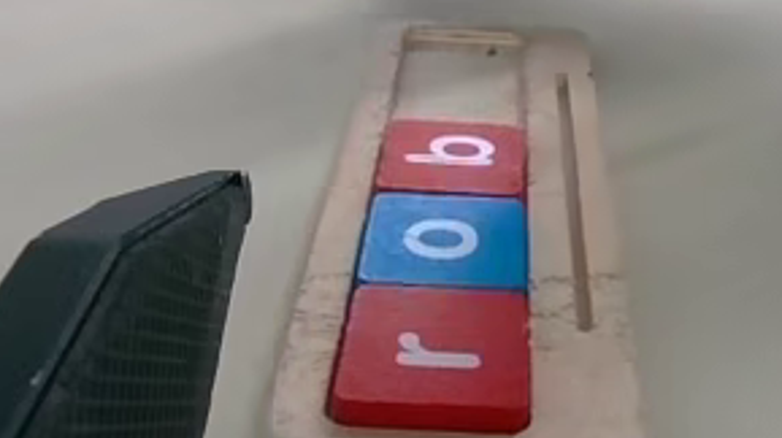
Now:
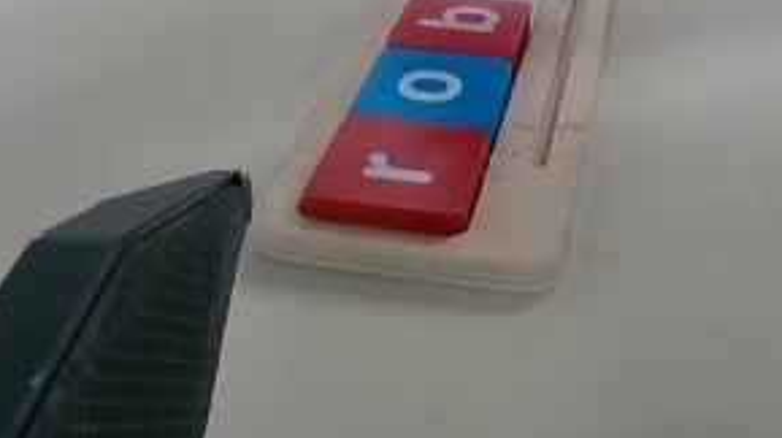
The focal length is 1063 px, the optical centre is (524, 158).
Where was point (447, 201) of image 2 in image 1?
[501, 389]
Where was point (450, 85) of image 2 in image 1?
[463, 236]
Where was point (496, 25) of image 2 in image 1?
[492, 157]
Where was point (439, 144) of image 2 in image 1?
[472, 314]
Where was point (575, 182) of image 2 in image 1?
[628, 346]
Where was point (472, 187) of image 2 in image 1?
[523, 367]
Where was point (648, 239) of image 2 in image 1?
[717, 405]
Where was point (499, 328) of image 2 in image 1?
out of view
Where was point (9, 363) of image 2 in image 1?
on the gripper
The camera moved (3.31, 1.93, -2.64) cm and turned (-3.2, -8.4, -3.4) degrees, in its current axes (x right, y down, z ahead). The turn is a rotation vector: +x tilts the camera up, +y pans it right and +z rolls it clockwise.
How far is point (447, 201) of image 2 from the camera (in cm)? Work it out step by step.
Match in image 1: (501, 389)
Lens distortion: small
Corrected for the turn = (501, 389) rotated by (3.2, 8.4, 3.4) degrees = (645, 332)
Parallax in x = 645 - 447 = 198 px
Pixels from centre = 645 - 524 = 121 px
Depth = (focal length · move right - pixels from centre · move ahead) / parallax = (1063 · 3.31 - 121 · (-2.64)) / 198 = (3518.53 - (-319.44)) / 198 = 3837.97 / 198 = 19.4 cm
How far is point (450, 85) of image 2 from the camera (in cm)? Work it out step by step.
Match in image 1: (463, 236)
Lens distortion: small
Corrected for the turn = (463, 236) rotated by (3.2, 8.4, 3.4) degrees = (616, 177)
Parallax in x = 616 - 450 = 166 px
Pixels from centre = 616 - 524 = 92 px
Depth = (focal length · move right - pixels from centre · move ahead) / parallax = (1063 · 3.31 - 92 · (-2.64)) / 166 = (3518.53 - (-242.88)) / 166 = 3761.41 / 166 = 22.7 cm
